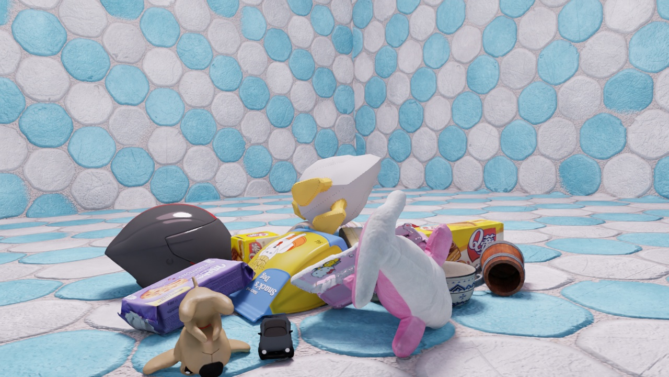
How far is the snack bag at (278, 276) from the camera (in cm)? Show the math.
Opposite edges: (235, 311), (344, 241)
True size ~ 22.8 cm
Size in the image = sqrt((344 - 235)**2 + (311 - 241)**2) = 130 px
Focal length ~ 480 px
Distance from the camera = focal length * true size / size in the image = 480 * 22.8 / 130 = 84.2 cm
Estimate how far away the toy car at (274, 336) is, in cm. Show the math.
Opposite edges: (276, 314), (276, 359)
True size ~ 6.0 cm
Size in the image = 359 - 314 = 45 px
Distance from the camera = focal length * true size / size in the image = 480 * 6.0 / 45 = 64.0 cm
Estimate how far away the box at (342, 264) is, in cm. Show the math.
Opposite edges: (309, 292), (422, 232)
True size ~ 19.4 cm
Size in the image = sqrt((422 - 309)**2 + (292 - 232)**2) = 128 px
Distance from the camera = focal length * true size / size in the image = 480 * 19.4 / 128 = 72.8 cm
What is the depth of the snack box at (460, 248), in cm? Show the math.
Opposite edges: (412, 225), (503, 225)
True size ~ 18.2 cm
Size in the image = 503 - 412 = 91 px
Distance from the camera = focal length * true size / size in the image = 480 * 18.2 / 91 = 96.0 cm
